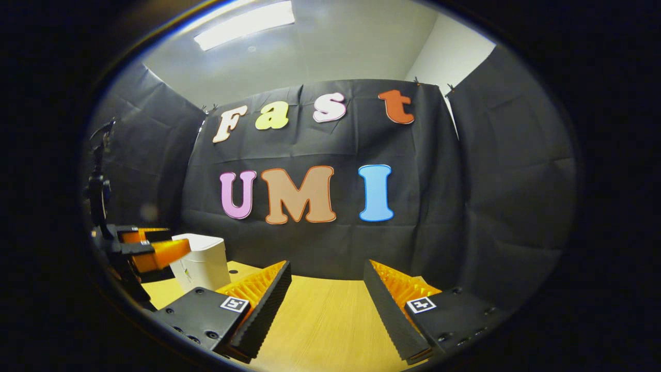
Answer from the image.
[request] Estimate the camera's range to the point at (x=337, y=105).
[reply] Roughly 86.0 cm.
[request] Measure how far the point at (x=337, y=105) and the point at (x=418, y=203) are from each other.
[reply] Roughly 76.6 cm.
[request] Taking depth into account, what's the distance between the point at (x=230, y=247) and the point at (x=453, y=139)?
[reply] Roughly 150.2 cm.
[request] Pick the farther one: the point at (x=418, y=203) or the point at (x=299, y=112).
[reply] The point at (x=299, y=112).
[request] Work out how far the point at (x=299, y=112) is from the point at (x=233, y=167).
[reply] Roughly 55.1 cm.
